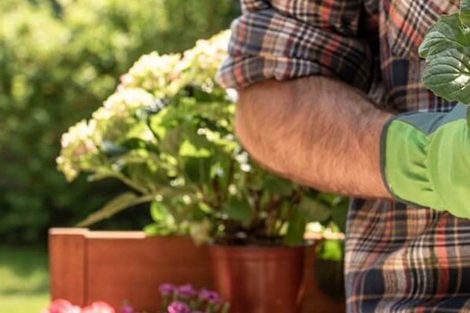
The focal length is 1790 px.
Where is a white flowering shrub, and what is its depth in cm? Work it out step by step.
Pixel: (189, 156)
Opposite edges: (105, 103), (340, 223)
Size in the image = √((340 − 105)² + (223 − 103)²) = 264 px
True size ≈ 30.1 cm
Distance from the camera = focal length × true size / size in the image = 1790 × 30.1 / 264 = 204.1 cm
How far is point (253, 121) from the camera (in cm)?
175.1
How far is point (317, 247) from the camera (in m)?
2.082
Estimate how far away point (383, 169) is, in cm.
162.6
